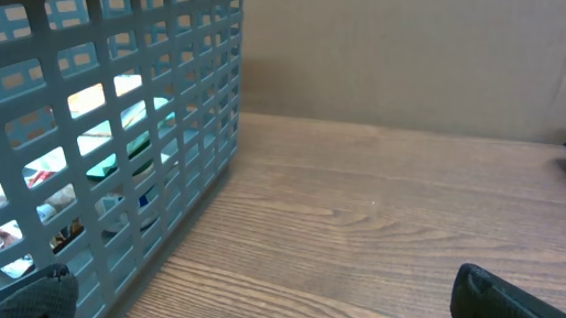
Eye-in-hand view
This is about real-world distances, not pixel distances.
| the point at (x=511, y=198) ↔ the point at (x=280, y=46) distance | 409 millimetres |
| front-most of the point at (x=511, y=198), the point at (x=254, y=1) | the point at (x=511, y=198) |
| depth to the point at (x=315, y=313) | 289 millimetres |
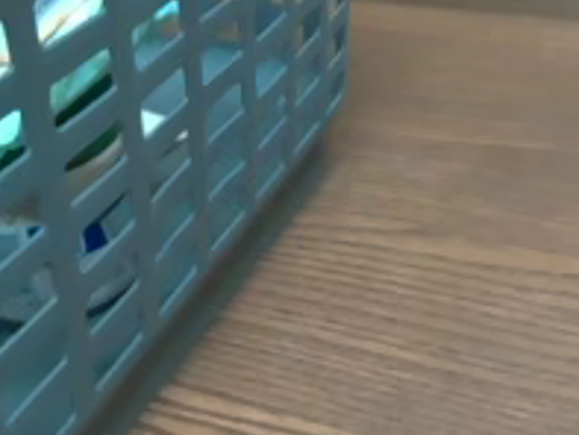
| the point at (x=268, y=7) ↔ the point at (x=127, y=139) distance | 109 millimetres |
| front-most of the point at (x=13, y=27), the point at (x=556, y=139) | the point at (x=13, y=27) |
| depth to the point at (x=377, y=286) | 398 millimetres |
